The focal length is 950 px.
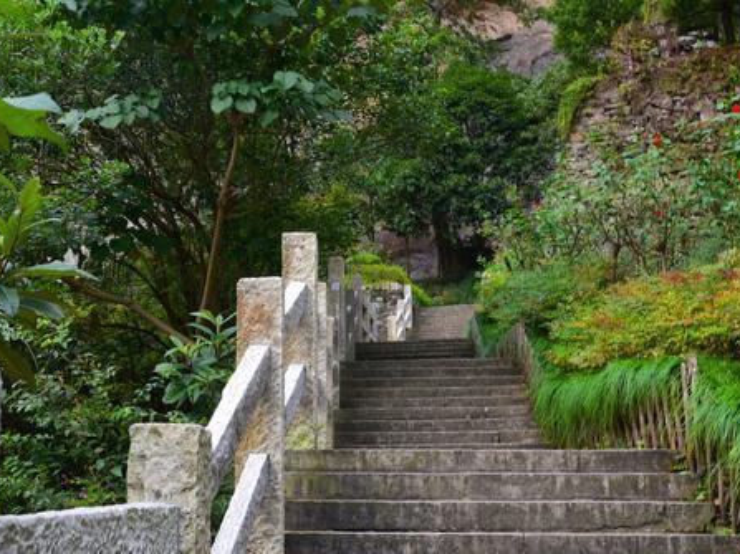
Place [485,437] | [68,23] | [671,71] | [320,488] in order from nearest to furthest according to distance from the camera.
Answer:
[320,488] < [68,23] < [485,437] < [671,71]

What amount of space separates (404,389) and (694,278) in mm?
2696

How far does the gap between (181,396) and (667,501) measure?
95.1 inches

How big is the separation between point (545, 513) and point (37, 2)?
14.8ft

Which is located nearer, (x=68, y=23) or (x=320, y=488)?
(x=320, y=488)

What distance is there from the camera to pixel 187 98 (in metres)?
6.75

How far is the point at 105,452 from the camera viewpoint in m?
5.08

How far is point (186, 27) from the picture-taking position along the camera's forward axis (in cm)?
554

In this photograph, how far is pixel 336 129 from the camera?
8020mm

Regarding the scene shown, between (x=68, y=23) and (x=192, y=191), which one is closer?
(x=68, y=23)

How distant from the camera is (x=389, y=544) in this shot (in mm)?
4342

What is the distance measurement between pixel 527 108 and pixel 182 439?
19849mm

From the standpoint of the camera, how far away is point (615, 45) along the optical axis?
13997 millimetres

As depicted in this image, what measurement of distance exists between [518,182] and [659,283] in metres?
15.2

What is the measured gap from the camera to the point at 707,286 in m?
6.17

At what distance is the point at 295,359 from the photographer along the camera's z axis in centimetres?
531

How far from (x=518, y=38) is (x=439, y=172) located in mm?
6516

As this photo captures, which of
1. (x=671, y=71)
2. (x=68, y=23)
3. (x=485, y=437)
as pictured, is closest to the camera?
(x=68, y=23)

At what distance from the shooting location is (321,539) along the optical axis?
14.2 feet

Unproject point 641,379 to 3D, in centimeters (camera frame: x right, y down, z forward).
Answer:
(156, 59, 553)

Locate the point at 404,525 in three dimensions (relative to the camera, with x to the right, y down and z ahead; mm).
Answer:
(169, 1213, 4668)

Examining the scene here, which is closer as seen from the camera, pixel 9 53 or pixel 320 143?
pixel 9 53

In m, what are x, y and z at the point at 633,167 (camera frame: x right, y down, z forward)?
(2.50, -1.04, 9.13)
